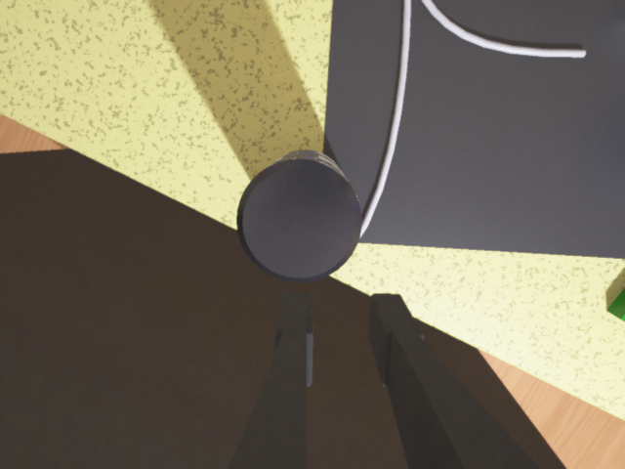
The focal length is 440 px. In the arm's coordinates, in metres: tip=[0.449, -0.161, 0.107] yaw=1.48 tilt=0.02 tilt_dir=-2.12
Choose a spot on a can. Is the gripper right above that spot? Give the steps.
Can: pixel (299, 218)
Where the gripper would land: (328, 229)
Error right in the picture ~ -0.016 m
Error up in the picture ~ 0.006 m
Picture right, in the arm's axes = (cos(yaw), sin(yaw)) = (cos(1.48), sin(1.48)) = (0.091, 0.996)
Picture up, in the arm's axes = (-sin(yaw), cos(yaw)) = (-0.996, 0.091)
Move = error right * picture right + error up * picture up = -0.016 * (0.091, 0.996) + 0.006 * (-0.996, 0.091) = (-0.007, -0.015) m
Target = tip + move = (0.449, -0.161) + (-0.007, -0.015) = (0.442, -0.176) m
Length of the move = sqrt((-0.007)**2 + (-0.015)**2) = 0.017 m
Lined up (within 0.02 m)? 0.017 < 0.02, so yes
